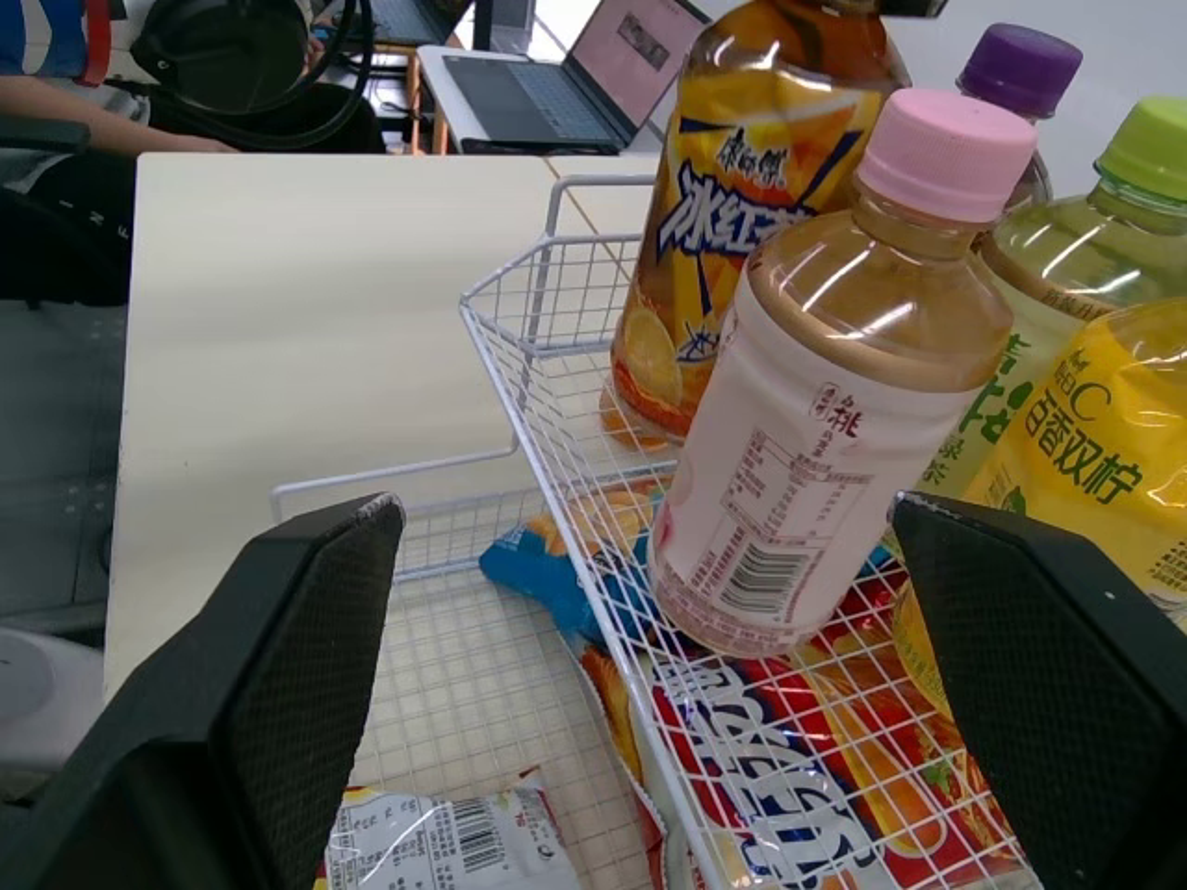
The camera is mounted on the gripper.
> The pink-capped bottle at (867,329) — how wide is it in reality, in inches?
2.3 inches.
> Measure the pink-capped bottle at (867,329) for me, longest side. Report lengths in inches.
6.6 inches.
